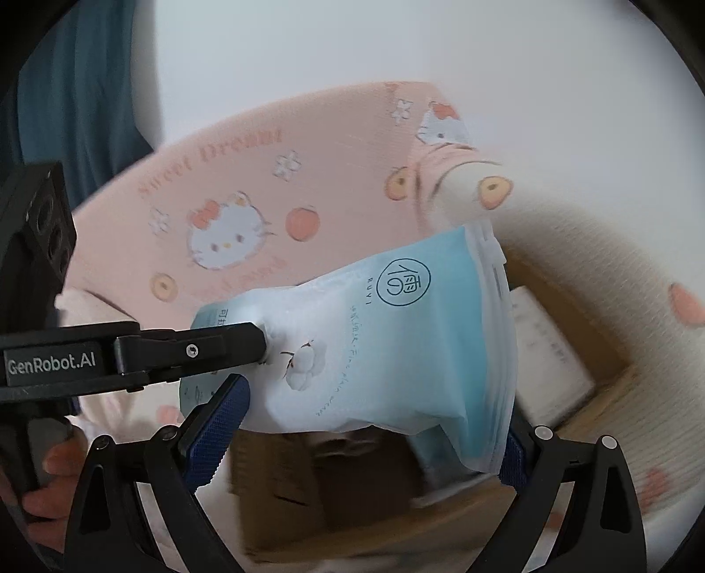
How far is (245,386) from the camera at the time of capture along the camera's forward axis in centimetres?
10.5

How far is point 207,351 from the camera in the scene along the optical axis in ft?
0.32

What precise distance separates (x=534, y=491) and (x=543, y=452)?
0.055ft

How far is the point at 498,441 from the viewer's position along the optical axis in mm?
69

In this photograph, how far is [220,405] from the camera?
0.08 metres

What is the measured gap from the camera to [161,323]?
21.38 inches

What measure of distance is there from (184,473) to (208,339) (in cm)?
5.7

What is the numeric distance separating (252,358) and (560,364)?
0.22 metres

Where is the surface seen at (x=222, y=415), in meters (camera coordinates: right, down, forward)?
(-0.047, 0.044, 0.083)

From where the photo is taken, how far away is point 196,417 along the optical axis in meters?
0.07

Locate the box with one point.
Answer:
(613, 366)

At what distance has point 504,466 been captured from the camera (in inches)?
2.59

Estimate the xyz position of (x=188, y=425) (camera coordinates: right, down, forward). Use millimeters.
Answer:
(-54, 44, 70)

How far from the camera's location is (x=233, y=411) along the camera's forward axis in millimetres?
92
